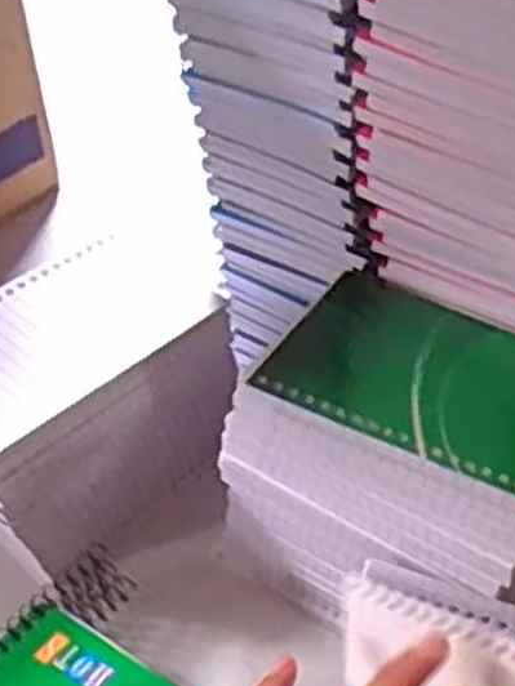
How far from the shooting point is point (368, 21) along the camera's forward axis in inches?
14.56

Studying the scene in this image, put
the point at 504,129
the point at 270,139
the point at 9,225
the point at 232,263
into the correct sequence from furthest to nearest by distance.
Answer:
the point at 9,225, the point at 232,263, the point at 270,139, the point at 504,129

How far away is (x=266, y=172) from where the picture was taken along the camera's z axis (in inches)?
18.13

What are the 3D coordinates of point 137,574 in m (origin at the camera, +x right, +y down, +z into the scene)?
(-0.055, 0.107, 0.469)

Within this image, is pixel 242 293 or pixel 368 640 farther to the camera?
pixel 242 293

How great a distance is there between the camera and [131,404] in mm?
440

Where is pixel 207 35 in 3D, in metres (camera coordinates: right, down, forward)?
(-0.018, -0.121, 0.426)

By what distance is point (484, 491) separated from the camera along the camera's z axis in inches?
13.42

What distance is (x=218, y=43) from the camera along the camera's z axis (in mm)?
424

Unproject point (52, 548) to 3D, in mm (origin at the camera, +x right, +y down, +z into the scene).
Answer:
(-90, 91, 455)

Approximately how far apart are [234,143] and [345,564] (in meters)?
0.189

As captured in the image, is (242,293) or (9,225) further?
(9,225)

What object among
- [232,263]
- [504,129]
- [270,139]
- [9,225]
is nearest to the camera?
[504,129]

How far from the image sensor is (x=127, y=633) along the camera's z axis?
447mm

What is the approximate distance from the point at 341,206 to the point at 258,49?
7.1cm

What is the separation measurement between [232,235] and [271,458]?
0.130 metres

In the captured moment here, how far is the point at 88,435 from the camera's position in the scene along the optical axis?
428 mm

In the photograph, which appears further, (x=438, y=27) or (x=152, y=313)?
(x=152, y=313)

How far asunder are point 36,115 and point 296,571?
348 millimetres

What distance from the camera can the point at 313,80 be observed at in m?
0.401

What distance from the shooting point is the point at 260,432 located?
1.327ft

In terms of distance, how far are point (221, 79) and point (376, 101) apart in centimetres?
8.5
